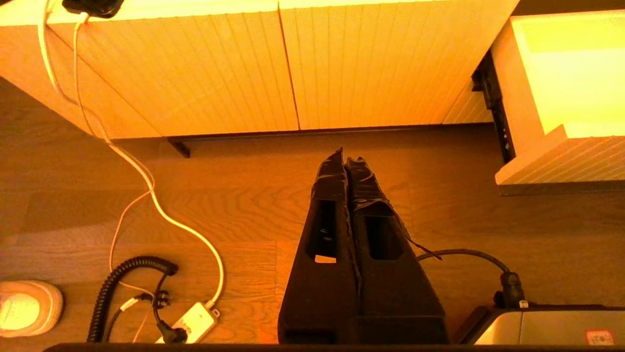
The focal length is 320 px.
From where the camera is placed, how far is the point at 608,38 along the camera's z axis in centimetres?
48.4

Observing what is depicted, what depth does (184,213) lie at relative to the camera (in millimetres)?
790

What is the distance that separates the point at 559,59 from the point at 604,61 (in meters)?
0.067

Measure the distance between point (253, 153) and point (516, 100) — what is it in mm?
591

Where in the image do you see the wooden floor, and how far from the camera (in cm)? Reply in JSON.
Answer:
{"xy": [243, 195], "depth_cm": 80.1}

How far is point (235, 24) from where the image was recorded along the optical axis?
423 mm

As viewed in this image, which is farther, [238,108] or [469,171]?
[469,171]

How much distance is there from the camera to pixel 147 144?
2.812 ft

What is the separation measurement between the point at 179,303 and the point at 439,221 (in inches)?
25.02

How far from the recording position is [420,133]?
0.831 metres

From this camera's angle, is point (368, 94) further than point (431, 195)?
No

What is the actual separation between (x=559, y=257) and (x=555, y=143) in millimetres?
514

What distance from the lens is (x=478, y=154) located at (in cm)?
80.5

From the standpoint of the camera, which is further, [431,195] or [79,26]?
[431,195]

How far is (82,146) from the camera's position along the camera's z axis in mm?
868

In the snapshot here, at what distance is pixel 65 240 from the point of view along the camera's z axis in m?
0.791

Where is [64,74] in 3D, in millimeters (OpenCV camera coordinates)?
(-394, -167, 497)

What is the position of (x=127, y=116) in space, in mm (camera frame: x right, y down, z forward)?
(-366, -127, 622)
